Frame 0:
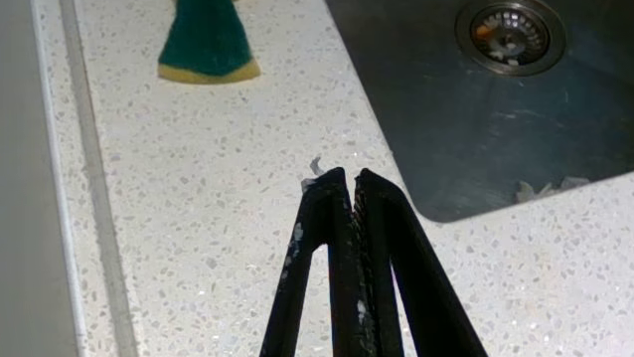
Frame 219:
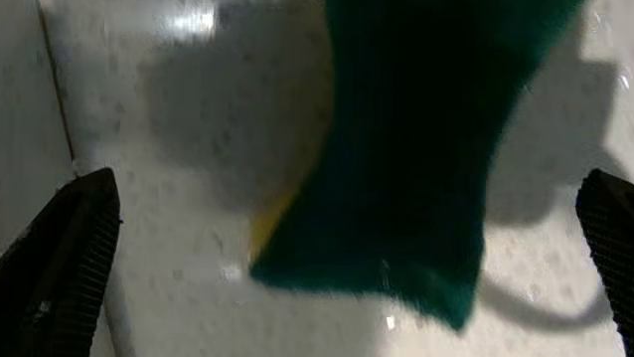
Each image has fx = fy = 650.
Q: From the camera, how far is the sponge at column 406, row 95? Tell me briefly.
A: The sponge at column 406, row 95 sits about 16 centimeters away.
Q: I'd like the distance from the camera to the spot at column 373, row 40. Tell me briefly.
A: 15 centimeters, roughly.
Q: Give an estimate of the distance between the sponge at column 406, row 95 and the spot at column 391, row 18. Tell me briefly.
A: About 2 centimeters, straight-line.
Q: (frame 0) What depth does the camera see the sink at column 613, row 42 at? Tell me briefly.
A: Maybe 59 centimeters.
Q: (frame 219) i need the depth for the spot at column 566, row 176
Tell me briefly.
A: Close to 17 centimeters.
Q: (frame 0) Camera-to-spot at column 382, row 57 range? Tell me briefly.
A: I'd estimate 57 centimeters.
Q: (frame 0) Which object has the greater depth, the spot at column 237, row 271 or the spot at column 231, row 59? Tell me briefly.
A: The spot at column 231, row 59 is more distant.
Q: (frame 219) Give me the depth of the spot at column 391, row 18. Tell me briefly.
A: About 15 centimeters from the camera.
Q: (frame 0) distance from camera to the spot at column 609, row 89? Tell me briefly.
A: The spot at column 609, row 89 sits about 56 centimeters away.
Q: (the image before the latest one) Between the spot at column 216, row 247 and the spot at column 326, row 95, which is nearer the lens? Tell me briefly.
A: That's the spot at column 216, row 247.
